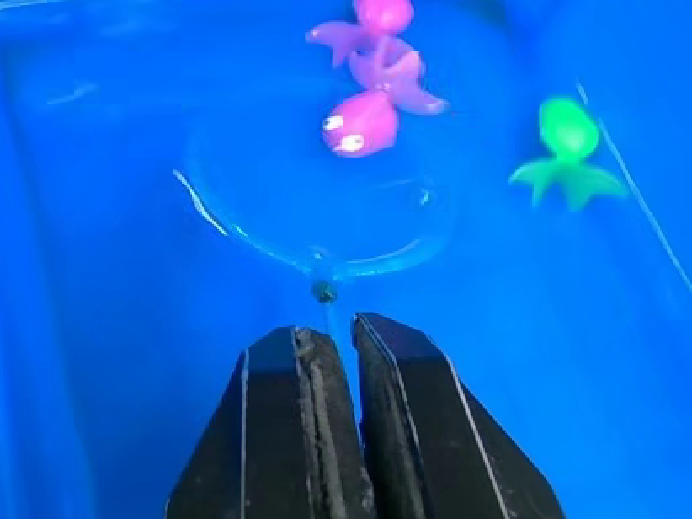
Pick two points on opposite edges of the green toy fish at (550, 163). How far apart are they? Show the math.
Real span ~ 2.8 cm
Endpoints: (512, 181), (599, 142)
Span in pixels = sqrt((599 - 512)**2 + (181 - 142)**2) = 95 px
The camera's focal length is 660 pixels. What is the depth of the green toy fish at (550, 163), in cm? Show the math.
Depth = focal length * real span / span in pixels = 660 * 2.8 / 95 = 19.5 cm
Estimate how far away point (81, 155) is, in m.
0.17
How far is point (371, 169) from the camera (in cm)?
18.2
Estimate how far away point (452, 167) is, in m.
0.19
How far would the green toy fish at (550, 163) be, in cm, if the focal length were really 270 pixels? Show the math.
Depth = focal length * real span / span in pixels = 270 * 2.8 / 95 = 8.0 cm
